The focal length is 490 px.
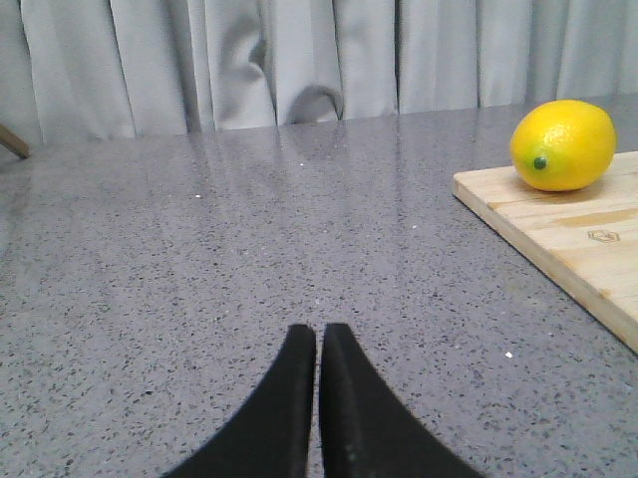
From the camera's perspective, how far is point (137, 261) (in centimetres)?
35.1

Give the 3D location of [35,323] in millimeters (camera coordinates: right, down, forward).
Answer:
(-165, 60, 288)

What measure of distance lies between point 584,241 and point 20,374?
0.314 metres

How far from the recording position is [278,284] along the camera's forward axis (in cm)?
30.5

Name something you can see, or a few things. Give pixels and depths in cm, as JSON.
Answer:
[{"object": "lemon", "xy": [563, 144], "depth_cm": 32.4}]

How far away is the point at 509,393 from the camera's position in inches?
8.26

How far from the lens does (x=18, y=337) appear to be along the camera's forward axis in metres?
0.276

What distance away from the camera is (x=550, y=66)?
2.408 ft

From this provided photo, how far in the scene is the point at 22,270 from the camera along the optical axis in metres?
0.351

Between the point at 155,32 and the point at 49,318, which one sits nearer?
the point at 49,318

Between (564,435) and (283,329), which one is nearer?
(564,435)

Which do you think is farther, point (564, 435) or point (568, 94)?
point (568, 94)

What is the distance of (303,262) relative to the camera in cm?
33.0

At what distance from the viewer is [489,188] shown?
14.83 inches

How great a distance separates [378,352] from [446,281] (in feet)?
0.251

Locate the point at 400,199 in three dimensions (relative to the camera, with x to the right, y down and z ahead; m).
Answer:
(0.070, -0.017, 0.424)

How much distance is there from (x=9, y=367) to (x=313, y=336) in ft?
0.722

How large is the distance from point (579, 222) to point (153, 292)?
0.893 feet
